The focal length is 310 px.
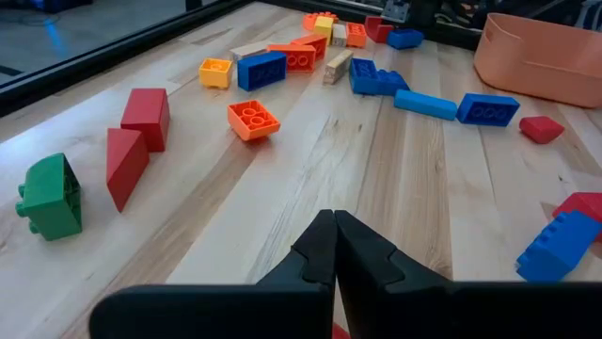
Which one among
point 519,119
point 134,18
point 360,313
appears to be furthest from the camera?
point 134,18

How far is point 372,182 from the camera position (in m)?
0.265

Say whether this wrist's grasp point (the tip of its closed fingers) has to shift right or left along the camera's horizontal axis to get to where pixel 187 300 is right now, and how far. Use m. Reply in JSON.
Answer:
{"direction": "left", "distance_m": 0.024}

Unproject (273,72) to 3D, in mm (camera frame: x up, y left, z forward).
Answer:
(121, 37, 366)

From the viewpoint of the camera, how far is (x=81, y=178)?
226 mm

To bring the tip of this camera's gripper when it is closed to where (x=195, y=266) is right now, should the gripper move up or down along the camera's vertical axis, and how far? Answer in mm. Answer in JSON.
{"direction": "down", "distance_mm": 39}

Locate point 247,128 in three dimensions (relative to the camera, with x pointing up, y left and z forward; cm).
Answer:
(3.9, 4.9, 27.0)

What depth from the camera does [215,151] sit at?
0.267m

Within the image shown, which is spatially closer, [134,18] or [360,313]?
[360,313]

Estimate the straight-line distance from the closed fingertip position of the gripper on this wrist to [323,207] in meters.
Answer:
0.127

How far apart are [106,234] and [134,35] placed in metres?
0.313

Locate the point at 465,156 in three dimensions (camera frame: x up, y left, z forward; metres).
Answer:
(0.016, -0.165, 0.309)

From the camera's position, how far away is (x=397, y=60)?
18.81 inches

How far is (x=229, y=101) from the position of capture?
0.329 metres

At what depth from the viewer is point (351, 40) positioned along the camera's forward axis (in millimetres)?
489

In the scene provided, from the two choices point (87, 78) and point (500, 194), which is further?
point (87, 78)

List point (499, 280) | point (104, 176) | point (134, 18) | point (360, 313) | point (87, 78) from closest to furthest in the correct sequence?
point (360, 313) < point (499, 280) < point (104, 176) < point (87, 78) < point (134, 18)

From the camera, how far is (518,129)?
1.195 feet

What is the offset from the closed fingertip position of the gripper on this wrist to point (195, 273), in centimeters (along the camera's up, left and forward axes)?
(-4.3, 7.6, 7.6)

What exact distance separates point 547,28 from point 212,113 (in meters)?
0.599

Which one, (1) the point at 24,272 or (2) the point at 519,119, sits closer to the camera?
(1) the point at 24,272

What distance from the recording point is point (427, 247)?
0.221 metres

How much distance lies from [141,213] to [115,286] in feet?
0.175

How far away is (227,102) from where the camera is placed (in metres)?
0.326

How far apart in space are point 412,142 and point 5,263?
0.329 metres

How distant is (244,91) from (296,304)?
1.100 ft

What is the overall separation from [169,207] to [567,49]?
0.692m
